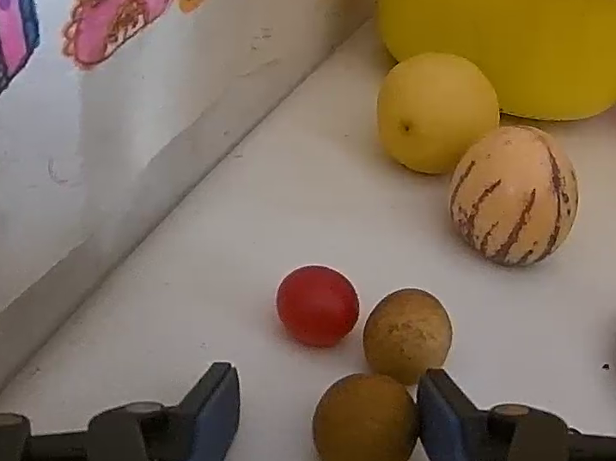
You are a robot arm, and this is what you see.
[request] If y coordinates were measured upward from the bottom edge of the photo, which of the small brown round fruit at 366,429 or the yellow round fruit at 436,112 would have the larger y?
[reply] the yellow round fruit
[request] If the camera can't move and both are equally far away, which of the striped melon or the red tomato at 316,306 would need a more telephoto setting to fill the picture?
[reply] the red tomato
[request] If the yellow round fruit at 436,112 were shoved to the right across the picture, would it head toward the edge or the middle?
[reply] the edge
[request] Which one could be packed into the other's tight-fitting case, the red tomato at 316,306 or the striped melon?
[reply] the red tomato
[request] When pixel columns are numbered from the left, which object has the smaller column index, the striped melon or the red tomato at 316,306?
[reply] the red tomato
[request] From the viewpoint of someone facing the lens, which side is the red tomato at 316,306 on when compared to the striped melon, right or left?
[reply] right
